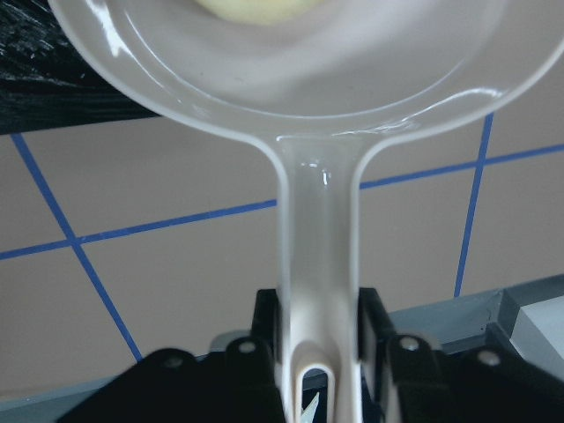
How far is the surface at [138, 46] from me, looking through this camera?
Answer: 17.6 cm
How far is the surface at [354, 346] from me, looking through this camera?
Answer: 14.4 cm
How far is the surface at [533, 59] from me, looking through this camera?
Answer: 15.8 cm
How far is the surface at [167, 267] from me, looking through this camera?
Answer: 48.8 cm
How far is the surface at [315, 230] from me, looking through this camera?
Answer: 15.2 cm
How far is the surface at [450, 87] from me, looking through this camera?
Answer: 19.5 cm
